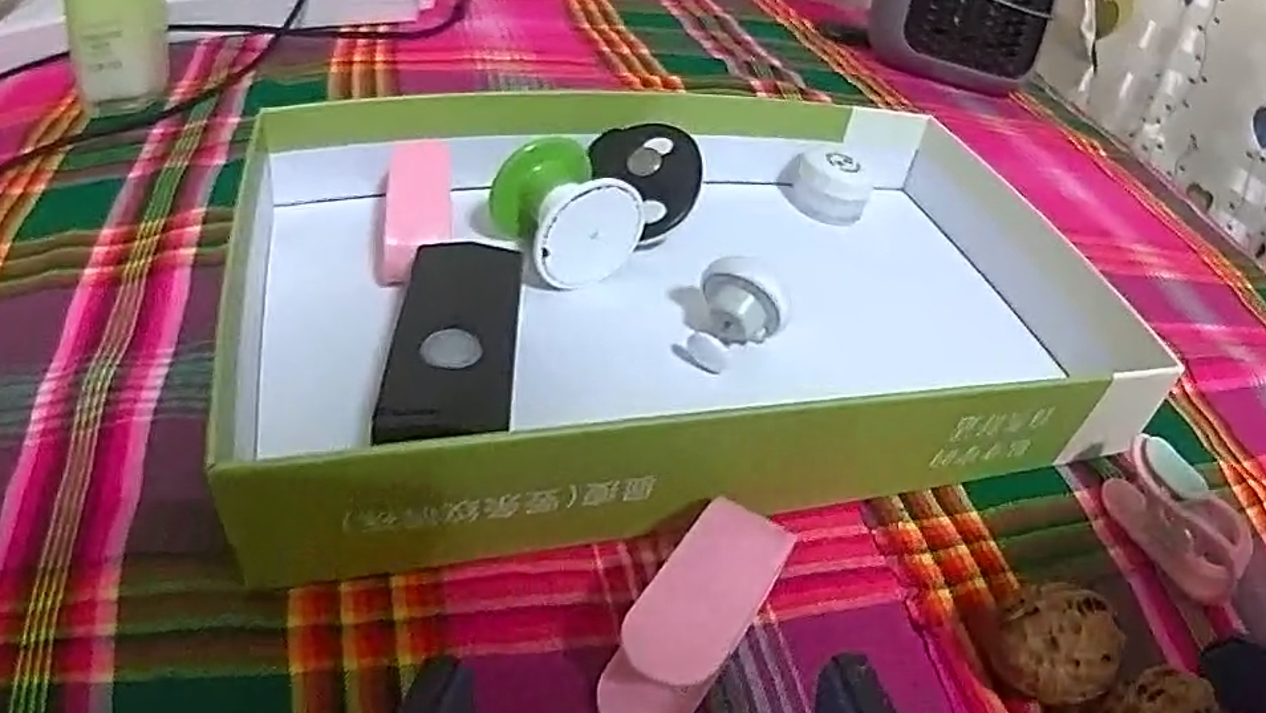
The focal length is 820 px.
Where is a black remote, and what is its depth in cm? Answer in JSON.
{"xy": [447, 347], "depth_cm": 16.5}
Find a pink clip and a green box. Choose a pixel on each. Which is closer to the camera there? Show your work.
Pink clip: pixel (696, 619), depth ≈ 13.4 cm
Green box: pixel (646, 493), depth ≈ 15.8 cm
Compare the depths: 13.4 < 15.8
Closer: pink clip
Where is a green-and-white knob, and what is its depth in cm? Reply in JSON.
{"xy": [567, 214], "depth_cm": 20.0}
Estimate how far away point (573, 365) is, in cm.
20.3
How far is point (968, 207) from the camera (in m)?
0.27
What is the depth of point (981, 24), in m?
0.41
